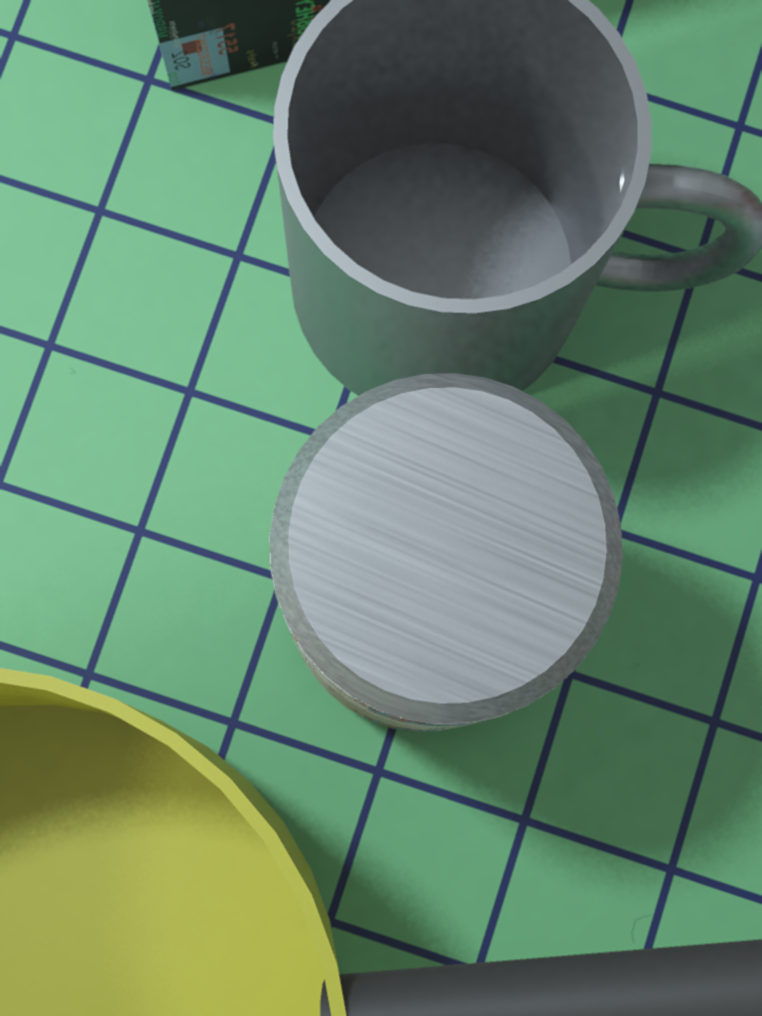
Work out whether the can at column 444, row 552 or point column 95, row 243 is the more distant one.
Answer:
point column 95, row 243
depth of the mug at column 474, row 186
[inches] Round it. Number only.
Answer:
18
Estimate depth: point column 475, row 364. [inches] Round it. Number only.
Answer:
15
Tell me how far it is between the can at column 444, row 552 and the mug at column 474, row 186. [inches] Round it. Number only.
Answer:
6
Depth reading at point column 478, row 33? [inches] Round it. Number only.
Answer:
15
